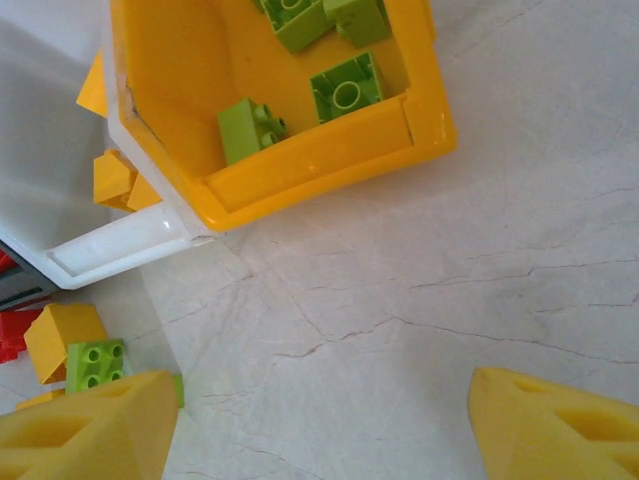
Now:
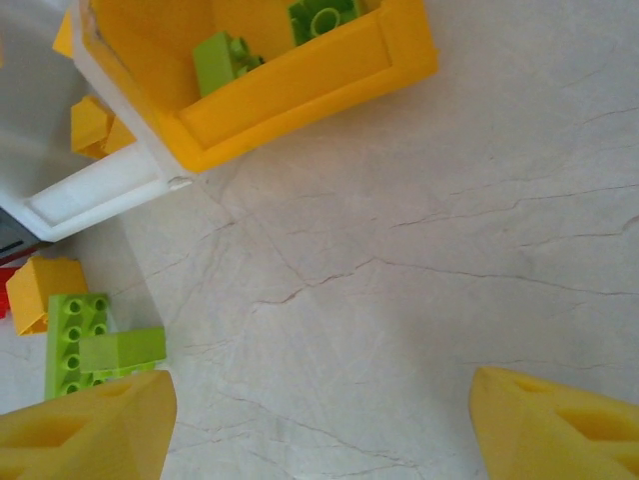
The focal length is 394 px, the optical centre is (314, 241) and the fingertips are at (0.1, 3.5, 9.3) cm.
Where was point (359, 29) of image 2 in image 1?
[384, 111]
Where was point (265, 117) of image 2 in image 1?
[289, 185]
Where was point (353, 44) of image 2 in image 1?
[378, 124]
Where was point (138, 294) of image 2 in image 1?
[155, 341]
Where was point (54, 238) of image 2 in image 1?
[74, 286]
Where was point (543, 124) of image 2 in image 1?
[555, 197]
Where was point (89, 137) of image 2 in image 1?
[111, 189]
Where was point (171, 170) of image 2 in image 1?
[195, 229]
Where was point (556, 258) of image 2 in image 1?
[570, 325]
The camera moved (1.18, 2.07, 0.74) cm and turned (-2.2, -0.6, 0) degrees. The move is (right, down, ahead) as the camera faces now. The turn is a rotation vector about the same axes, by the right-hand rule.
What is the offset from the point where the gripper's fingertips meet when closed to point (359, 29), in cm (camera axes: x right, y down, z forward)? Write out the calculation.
Same point in image 1: (384, 111)
Lens distortion: small
With the camera's turn undone = (384, 111) rotated by (2.2, 0.6, 0) degrees = (389, 94)
Disparity in y = 94 - 29 = 65 px
Pixels from centre = 94 - 241 = -147 px
Depth = (focal length * move down - pixels from centre * move ahead) / disparity = (394 * 2.07 - (-147) * 0.74) / 65 = (815.58 - (-108.78)) / 65 = 924.36 / 65 = 14.2 cm
Right of the camera = (x - centre x) * depth / focal length = (359 - 314) * 14.2 / 394 = 1.6 cm
Down from the camera = (y - centre y) * depth / focal length = (29 - 241) * 14.2 / 394 = -7.6 cm
From the fingertips = (right, down, depth) - fingertips = (1.6, -7.6, 14.2) - (0.1, 3.5, 9.3) = (1.5, -11.1, 4.9) cm
Would the fingertips close on that exact spot? no
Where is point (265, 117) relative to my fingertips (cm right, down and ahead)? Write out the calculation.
Same point in image 1: (289, 185)
Lens distortion: small
With the camera's turn undone = (289, 185) rotated by (2.2, 0.6, 0) degrees = (293, 170)
Disparity in y = 170 - 117 = 53 px
Pixels from centre = 170 - 241 = -71 px
Depth = (focal length * move down - pixels from centre * move ahead) / disparity = (394 * 2.07 - (-71) * 0.74) / 53 = (815.58 - (-52.54)) / 53 = 868.12 / 53 = 16.4 cm
Right of the camera = (x - centre x) * depth / focal length = (265 - 314) * 16.4 / 394 = -2.0 cm
Down from the camera = (y - centre y) * depth / focal length = (117 - 241) * 16.4 / 394 = -5.2 cm
From the fingertips = (right, down, depth) - fingertips = (-2.0, -5.2, 16.4) - (0.1, 3.5, 9.3) = (-2.1, -8.7, 7.1) cm
Would the fingertips close on that exact spot? no
